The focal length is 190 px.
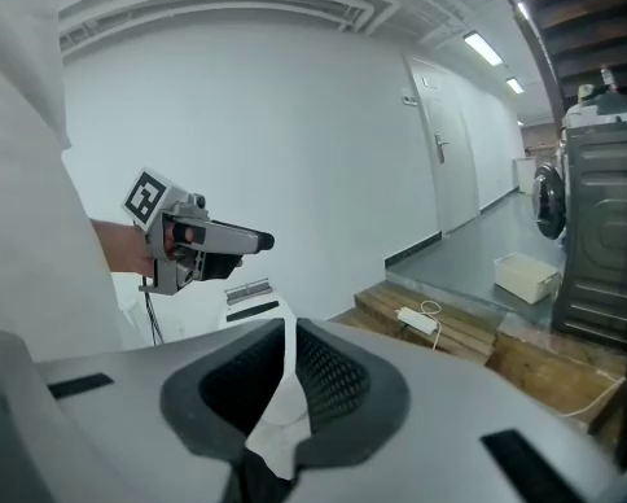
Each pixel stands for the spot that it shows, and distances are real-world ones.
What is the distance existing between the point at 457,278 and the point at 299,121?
1.60m

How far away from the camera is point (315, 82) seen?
1.15m

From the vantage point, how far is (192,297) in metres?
1.07

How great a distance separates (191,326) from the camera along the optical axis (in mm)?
1100

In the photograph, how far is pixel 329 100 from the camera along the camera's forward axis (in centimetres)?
122.3

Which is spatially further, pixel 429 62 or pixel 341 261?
pixel 429 62

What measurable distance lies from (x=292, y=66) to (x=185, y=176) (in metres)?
1.11

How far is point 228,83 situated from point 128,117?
679 millimetres

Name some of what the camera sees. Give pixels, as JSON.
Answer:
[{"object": "round door", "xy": [547, 202]}]

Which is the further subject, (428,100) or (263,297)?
(428,100)

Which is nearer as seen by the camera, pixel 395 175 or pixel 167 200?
pixel 167 200

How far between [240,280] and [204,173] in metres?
0.70

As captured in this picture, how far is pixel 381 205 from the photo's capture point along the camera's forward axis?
1578 millimetres

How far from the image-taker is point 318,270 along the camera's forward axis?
1.42 metres

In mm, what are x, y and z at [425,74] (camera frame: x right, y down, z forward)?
(1452, -2075, 1661)

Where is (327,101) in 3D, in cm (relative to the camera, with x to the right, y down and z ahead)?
(12.9, -111.3, 121.6)

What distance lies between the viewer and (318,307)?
1483mm

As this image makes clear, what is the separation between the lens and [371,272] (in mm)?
1650
